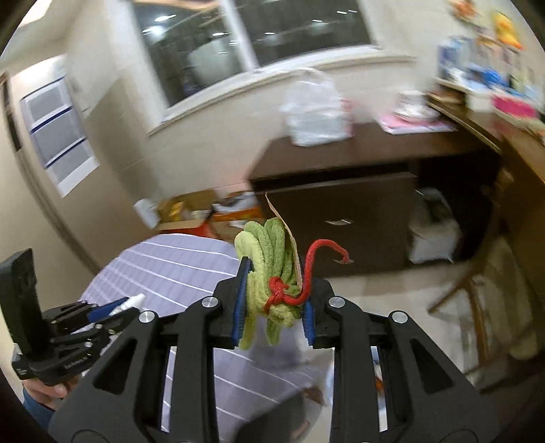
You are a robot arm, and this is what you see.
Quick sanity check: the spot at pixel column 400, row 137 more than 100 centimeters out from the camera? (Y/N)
N.
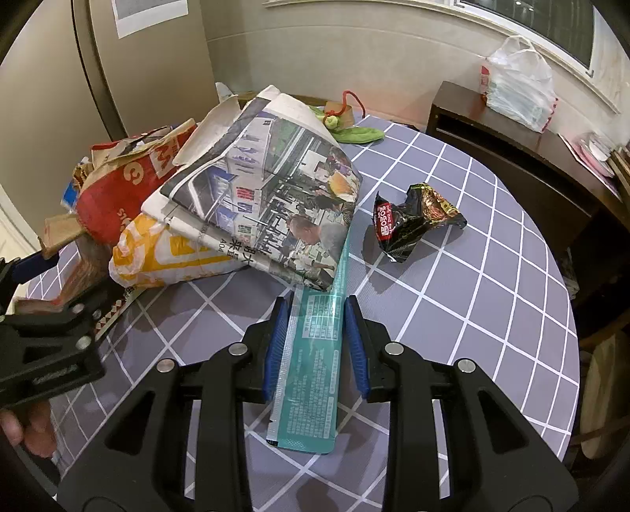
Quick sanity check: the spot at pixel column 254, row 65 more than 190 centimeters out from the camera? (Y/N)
N.
